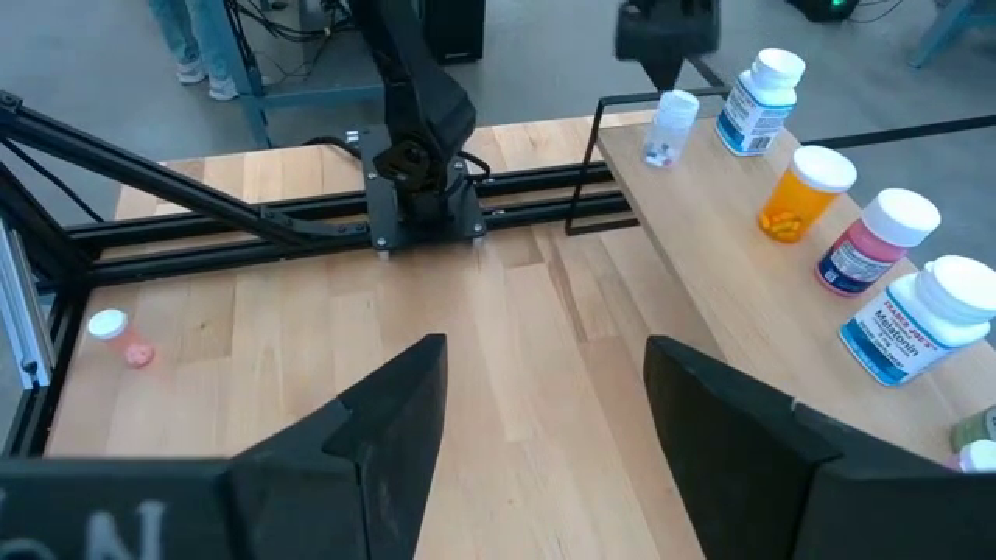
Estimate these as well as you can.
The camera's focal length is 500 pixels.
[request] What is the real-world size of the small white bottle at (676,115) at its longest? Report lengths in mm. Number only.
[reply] 65
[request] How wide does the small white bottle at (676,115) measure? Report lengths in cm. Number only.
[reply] 3.2
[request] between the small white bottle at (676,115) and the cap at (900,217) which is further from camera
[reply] small white bottle
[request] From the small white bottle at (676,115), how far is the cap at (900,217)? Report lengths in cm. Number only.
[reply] 17.9
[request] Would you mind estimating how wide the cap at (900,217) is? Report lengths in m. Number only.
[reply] 0.038
